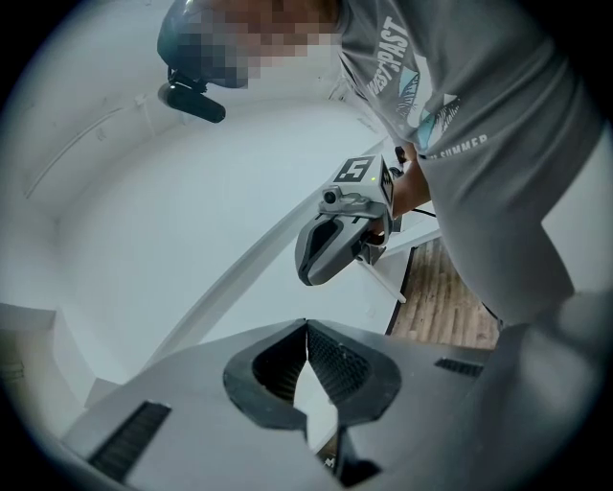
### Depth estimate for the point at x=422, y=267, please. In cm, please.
Approximately 140.6 cm

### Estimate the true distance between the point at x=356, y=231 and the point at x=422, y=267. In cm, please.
Approximately 179.6 cm

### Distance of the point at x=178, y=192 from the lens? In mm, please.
Approximately 720 mm

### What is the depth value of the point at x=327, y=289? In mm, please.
Approximately 1088 mm

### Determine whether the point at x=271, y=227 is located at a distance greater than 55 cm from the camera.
Yes

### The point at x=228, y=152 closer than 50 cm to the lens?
No

